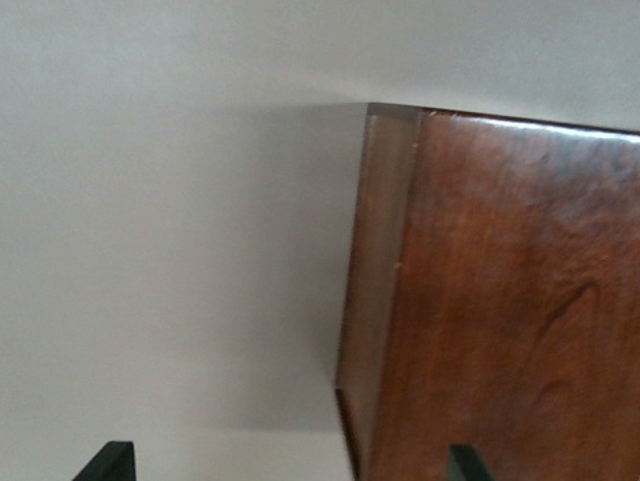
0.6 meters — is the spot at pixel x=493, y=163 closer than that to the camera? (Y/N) Y.
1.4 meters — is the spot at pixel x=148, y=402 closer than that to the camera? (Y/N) Y.
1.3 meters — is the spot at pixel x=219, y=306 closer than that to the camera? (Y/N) Y.
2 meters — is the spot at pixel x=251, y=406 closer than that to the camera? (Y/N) Y.
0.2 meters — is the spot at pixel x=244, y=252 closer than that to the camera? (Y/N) N.
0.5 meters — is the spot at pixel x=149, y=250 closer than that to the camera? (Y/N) N.
